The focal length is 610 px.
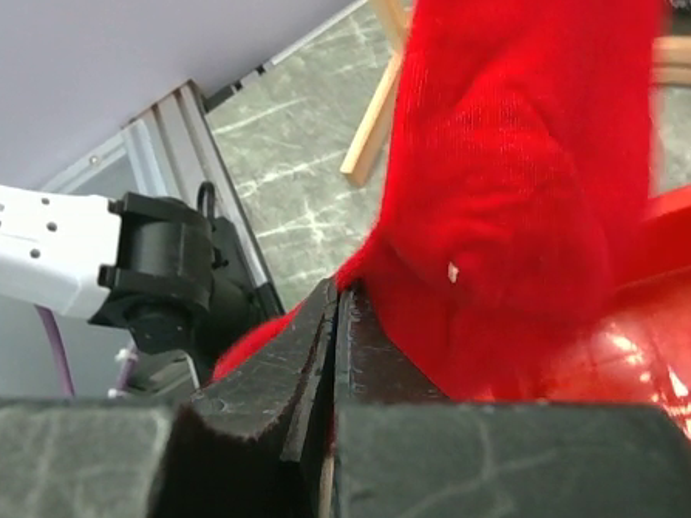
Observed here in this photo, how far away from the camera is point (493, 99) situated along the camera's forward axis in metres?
0.140

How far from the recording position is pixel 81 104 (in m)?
0.625

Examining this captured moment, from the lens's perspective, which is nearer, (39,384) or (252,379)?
(252,379)

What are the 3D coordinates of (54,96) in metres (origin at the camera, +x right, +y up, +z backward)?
(-0.293, 0.164, -0.608)

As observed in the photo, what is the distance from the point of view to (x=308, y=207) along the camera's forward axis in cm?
52.3

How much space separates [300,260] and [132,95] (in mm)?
292

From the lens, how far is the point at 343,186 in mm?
517

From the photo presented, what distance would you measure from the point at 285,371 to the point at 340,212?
42.1cm

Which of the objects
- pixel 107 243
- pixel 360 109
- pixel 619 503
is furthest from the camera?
pixel 360 109

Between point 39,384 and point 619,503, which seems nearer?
point 619,503

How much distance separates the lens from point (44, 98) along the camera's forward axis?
23.81 inches

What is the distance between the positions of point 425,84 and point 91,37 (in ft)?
1.767

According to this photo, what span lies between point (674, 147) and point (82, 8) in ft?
1.694

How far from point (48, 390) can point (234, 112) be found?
311mm

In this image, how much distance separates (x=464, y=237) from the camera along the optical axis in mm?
142

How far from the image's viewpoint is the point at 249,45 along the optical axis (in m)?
0.646

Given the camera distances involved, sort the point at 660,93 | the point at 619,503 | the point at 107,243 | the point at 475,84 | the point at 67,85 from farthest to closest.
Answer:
the point at 67,85 → the point at 660,93 → the point at 107,243 → the point at 475,84 → the point at 619,503

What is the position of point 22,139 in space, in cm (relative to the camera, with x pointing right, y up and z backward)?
(-33.7, 12.4, -63.1)

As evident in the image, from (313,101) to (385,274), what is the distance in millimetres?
457

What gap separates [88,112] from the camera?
2.089 feet

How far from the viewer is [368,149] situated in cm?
50.2

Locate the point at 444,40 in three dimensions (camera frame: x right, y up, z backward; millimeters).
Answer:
(23, 50, -136)

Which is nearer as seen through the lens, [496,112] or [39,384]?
[496,112]
